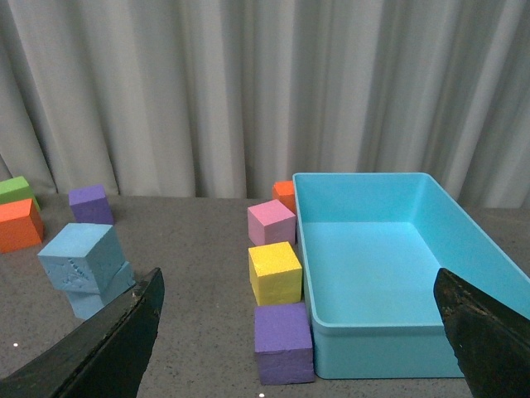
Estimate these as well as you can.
The yellow block is located 33 cm from the end effector's fingertips.
